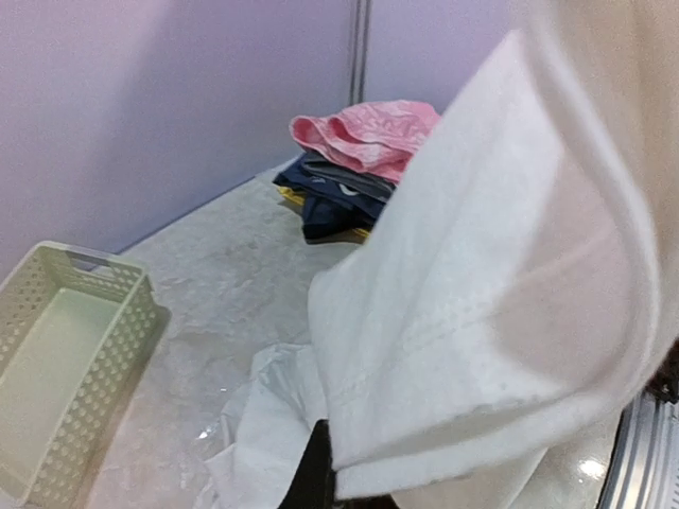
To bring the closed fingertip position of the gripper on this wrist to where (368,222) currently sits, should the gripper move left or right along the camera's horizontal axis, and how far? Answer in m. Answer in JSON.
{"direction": "right", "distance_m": 0.044}

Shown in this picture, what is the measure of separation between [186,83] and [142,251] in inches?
10.41

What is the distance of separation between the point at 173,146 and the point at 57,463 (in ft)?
1.504

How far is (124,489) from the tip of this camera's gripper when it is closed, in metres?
0.317

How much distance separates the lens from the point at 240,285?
1.520ft

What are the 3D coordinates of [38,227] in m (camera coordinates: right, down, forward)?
(-0.409, -0.029, 0.379)

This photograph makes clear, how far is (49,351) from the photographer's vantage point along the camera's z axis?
348 mm

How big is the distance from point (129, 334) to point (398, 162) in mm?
388

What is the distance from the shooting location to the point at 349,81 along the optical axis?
770mm

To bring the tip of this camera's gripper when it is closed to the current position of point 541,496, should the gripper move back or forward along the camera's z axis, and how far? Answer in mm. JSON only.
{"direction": "forward", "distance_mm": 171}

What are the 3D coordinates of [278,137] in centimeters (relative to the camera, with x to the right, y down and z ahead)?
(-11.5, -22.0, 68.4)

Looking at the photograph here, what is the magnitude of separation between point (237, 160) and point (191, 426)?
1.525 ft

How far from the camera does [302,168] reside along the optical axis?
1.752ft

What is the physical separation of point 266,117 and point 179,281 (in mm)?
348

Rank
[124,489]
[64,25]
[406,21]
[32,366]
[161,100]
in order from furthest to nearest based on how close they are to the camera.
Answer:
[406,21] → [161,100] → [32,366] → [64,25] → [124,489]

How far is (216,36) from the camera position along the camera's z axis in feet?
1.536

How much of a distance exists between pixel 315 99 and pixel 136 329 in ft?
1.872

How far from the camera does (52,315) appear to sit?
1.277 ft

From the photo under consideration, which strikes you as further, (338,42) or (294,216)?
(338,42)

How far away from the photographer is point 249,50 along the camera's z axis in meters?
0.528

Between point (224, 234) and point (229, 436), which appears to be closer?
point (229, 436)

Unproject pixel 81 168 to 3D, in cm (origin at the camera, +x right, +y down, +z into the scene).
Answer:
(-35.0, -11.1, 40.1)

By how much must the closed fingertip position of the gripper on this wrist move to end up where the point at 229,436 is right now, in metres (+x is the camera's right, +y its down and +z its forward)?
(-0.106, 0.132, 0.219)

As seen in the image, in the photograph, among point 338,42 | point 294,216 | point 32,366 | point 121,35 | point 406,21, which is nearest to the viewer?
point 32,366

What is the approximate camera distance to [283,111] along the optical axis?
0.661 metres

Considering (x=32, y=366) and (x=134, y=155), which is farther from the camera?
(x=134, y=155)

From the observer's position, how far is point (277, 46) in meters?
0.568
